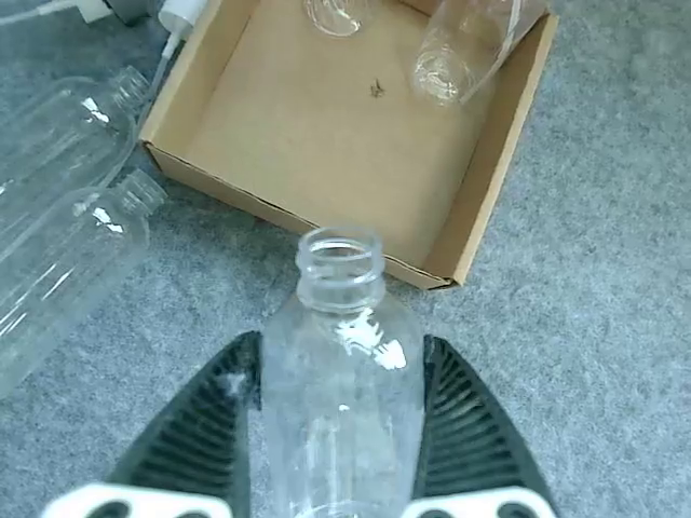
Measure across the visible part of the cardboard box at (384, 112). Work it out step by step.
Real size ≈ 15.3 cm
Endpoints: (190, 39), (509, 160)
Apparent size = √((509 − 190)² + (160 − 39)²) = 341 px
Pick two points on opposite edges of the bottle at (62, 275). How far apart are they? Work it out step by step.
Real size ≈ 4.5 cm
Endpoints: (23, 237), (93, 305)
Apparent size = √((93 − 23)² + (305 − 237)²) = 98 px
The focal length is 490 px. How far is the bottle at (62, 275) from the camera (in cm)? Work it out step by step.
Distance = focal length × real size ÷ apparent size = 490 × 4.5 ÷ 98 = 22.5 cm
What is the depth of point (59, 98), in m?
0.239
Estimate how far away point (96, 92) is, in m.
0.243
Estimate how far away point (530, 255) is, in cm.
27.0
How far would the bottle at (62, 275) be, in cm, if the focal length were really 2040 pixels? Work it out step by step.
Distance = focal length × real size ÷ apparent size = 2040 × 4.5 ÷ 98 = 93.7 cm
